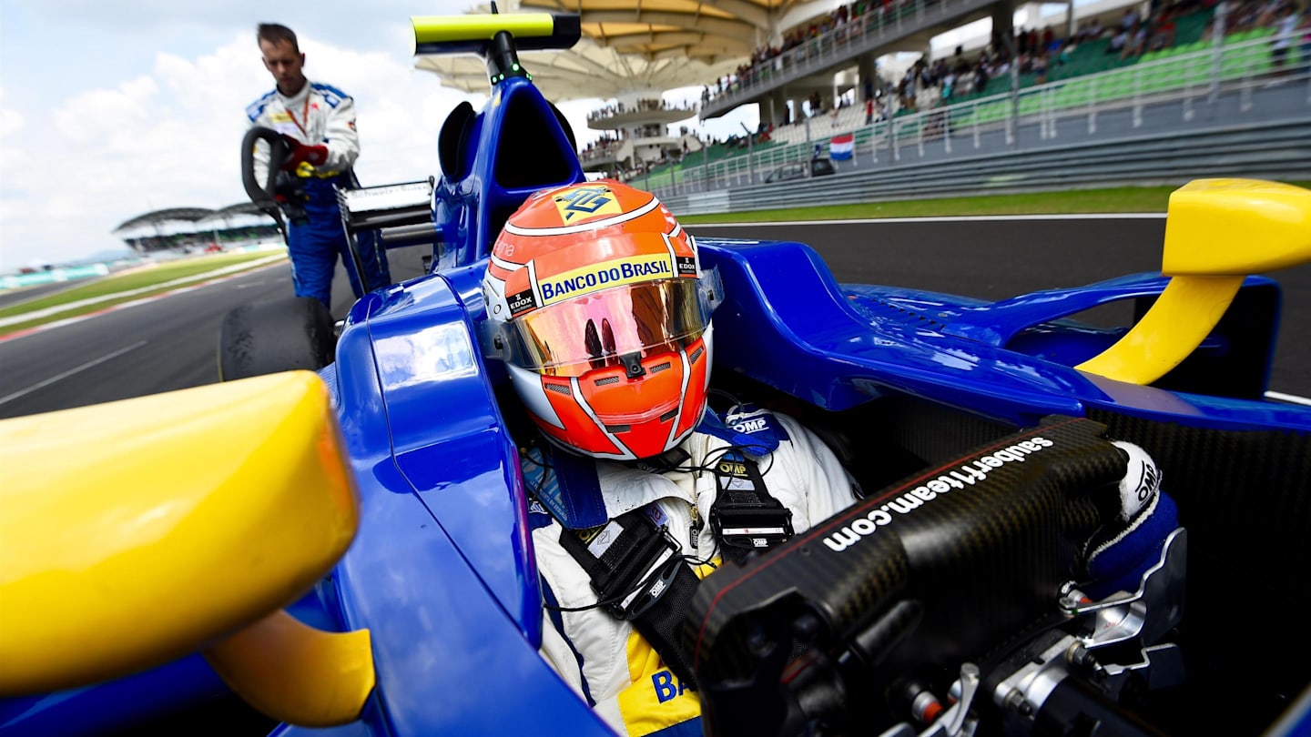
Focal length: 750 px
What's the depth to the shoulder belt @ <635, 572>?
771mm
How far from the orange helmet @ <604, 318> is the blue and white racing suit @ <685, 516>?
237mm
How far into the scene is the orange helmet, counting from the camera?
793mm
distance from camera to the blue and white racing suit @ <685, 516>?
837mm
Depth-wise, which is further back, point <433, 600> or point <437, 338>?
Point <437, 338>
